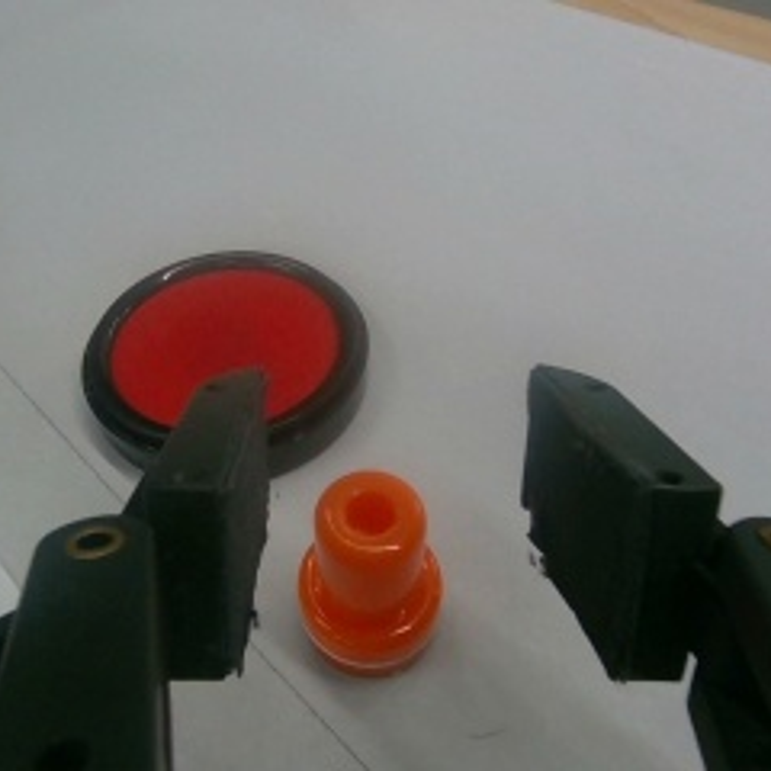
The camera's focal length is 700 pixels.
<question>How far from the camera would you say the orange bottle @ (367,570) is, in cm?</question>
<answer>The camera is 10.9 centimeters from the orange bottle @ (367,570).</answer>
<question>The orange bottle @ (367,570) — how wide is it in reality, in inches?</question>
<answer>1.0 inches or so.</answer>
